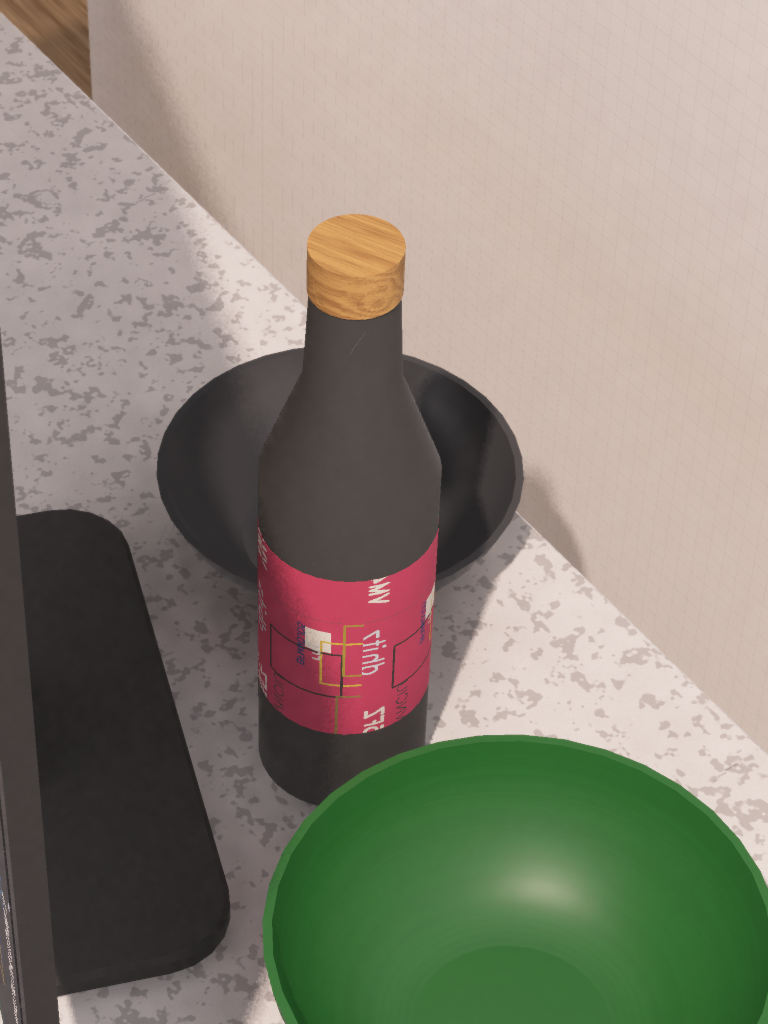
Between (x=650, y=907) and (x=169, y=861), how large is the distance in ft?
0.54

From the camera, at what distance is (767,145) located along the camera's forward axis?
3.531ft

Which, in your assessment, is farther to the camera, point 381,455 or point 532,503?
point 532,503

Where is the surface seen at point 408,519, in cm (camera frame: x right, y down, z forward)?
(0.8, 0.2, 91.2)

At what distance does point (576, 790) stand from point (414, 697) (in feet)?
0.21

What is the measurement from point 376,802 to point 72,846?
10.9 cm

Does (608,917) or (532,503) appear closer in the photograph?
(608,917)

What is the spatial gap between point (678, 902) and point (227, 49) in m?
0.62

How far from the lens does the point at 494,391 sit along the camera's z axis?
4.359 ft

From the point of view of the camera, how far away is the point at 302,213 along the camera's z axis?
1420 mm

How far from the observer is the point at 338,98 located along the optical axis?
1.34 metres

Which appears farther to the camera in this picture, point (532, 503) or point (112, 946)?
point (532, 503)

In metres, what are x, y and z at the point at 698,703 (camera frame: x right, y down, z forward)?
(0.115, 0.070, 1.044)

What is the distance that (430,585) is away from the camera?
951 mm

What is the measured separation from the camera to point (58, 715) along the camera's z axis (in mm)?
1017

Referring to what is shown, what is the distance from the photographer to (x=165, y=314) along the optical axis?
119.1cm

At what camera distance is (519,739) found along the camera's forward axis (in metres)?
0.96
